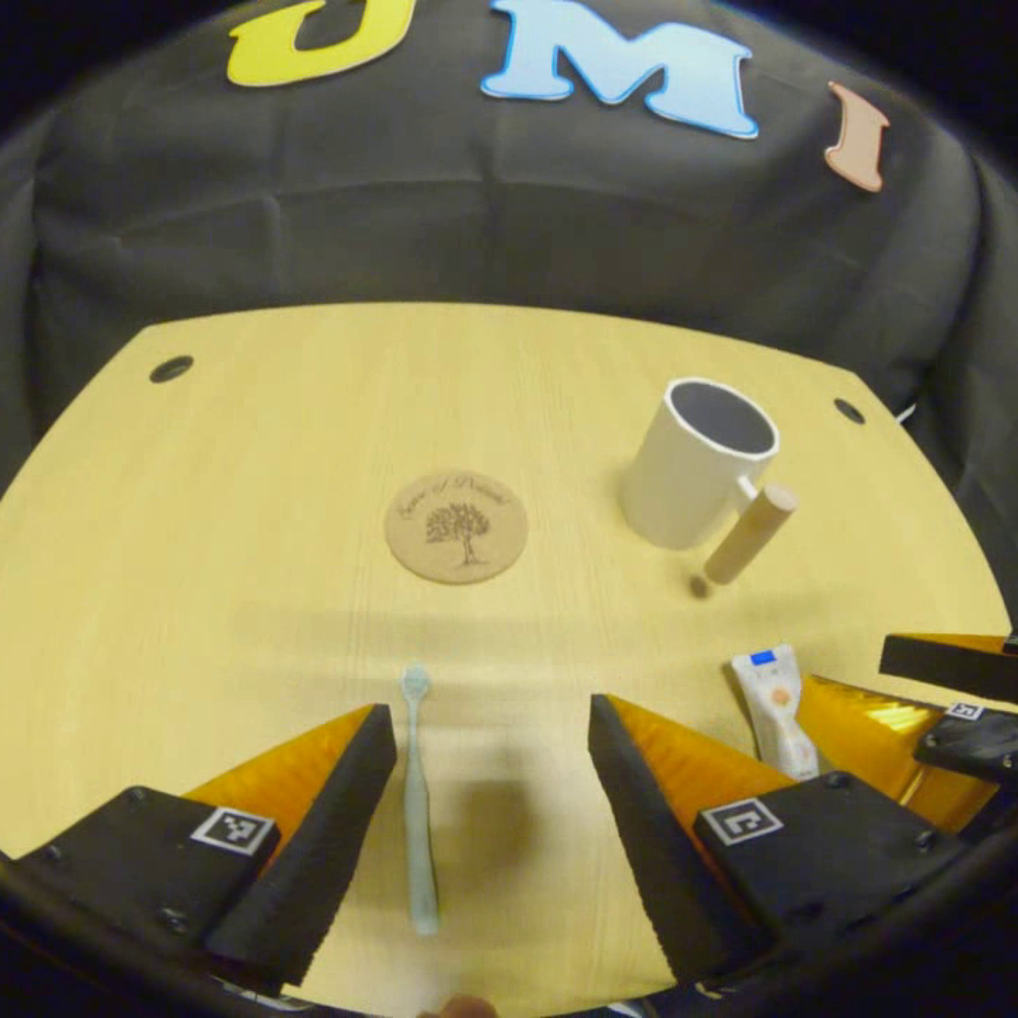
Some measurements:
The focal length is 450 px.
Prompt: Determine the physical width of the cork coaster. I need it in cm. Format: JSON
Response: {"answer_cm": 10.3}

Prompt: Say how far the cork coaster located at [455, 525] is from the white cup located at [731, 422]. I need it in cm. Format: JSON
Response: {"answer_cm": 22.3}

